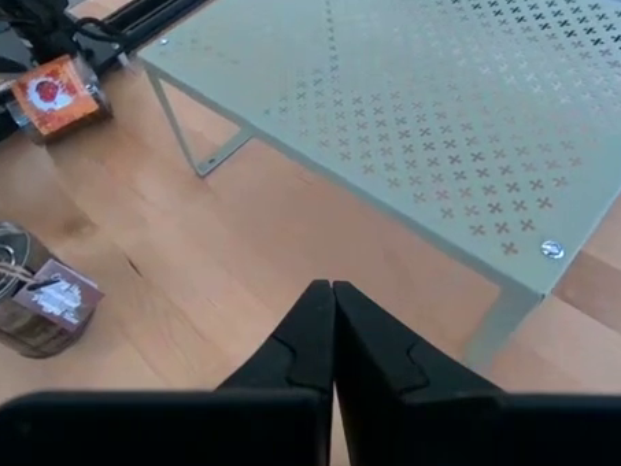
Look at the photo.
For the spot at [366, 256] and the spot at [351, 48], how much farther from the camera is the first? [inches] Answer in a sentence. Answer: The depth gap between the spot at [351, 48] and the farther spot at [366, 256] is 2.7 inches.
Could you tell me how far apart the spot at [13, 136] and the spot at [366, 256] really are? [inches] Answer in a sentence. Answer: The spot at [366, 256] lies at a distance from the spot at [13, 136] of about 17.8 inches.
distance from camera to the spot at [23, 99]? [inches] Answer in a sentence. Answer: In camera coordinates, the spot at [23, 99] has a depth of 17.5 inches.
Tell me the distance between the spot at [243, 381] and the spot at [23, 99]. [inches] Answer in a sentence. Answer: The straight-line distance between the spot at [243, 381] and the spot at [23, 99] is 19.9 inches.
